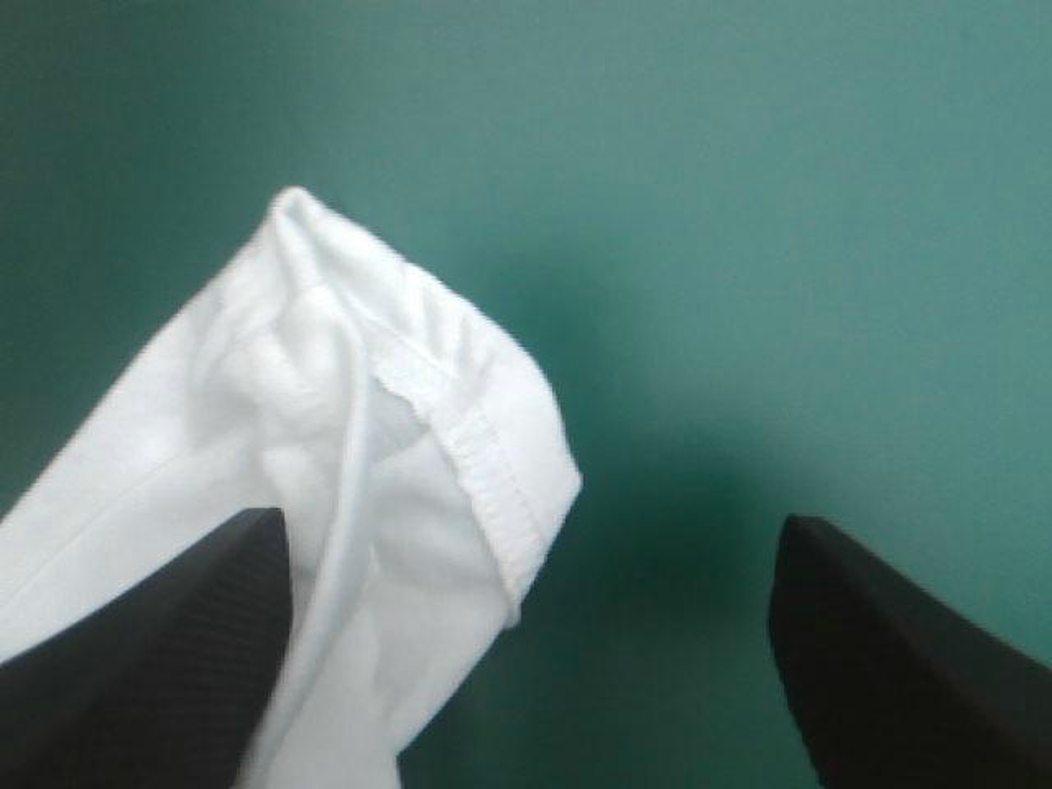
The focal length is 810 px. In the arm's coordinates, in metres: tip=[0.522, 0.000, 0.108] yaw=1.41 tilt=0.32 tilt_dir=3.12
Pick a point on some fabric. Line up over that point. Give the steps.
Fabric: at (326, 387)
Spot straight below the gripper: (535, 546)
Error right in the picture ≈ -0.035 m
Error up in the picture ≈ 0.026 m
Picture right, in the arm's axes = (cos(yaw), sin(yaw)) = (cos(1.41), sin(1.41)) = (0.160, 0.987)
Picture up, in the arm's axes = (-sin(yaw), cos(yaw)) = (-0.987, 0.160)
Move = error right * picture right + error up * picture up = -0.035 * (0.160, 0.987) + 0.026 * (-0.987, 0.160) = (-0.031, -0.030) m
Target = tip + move = (0.522, 0.000) + (-0.031, -0.030) = (0.491, -0.030) m
Length of the move = sqrt((-0.031)^2 + (-0.030)^2) = 0.043 m
Lined up before moving (within 0.02 m)? 0.043 >= 0.02, so no
